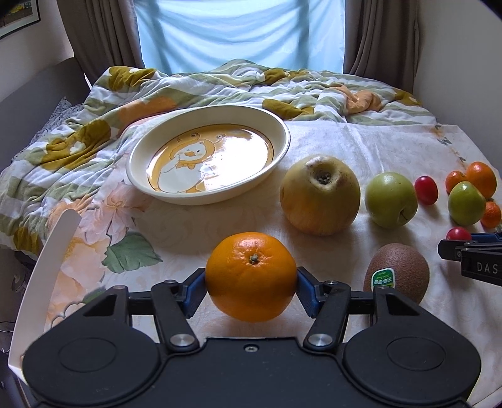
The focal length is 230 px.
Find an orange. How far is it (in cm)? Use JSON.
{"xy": [250, 269], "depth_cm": 12.0}
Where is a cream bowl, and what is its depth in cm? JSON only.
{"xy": [262, 120], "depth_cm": 29.4}
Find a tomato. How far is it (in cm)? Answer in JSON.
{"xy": [426, 187], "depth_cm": 20.6}
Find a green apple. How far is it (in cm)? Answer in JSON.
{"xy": [391, 201], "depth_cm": 17.4}
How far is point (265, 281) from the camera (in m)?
0.118
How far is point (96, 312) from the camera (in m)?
0.074
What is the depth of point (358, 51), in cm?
99.3
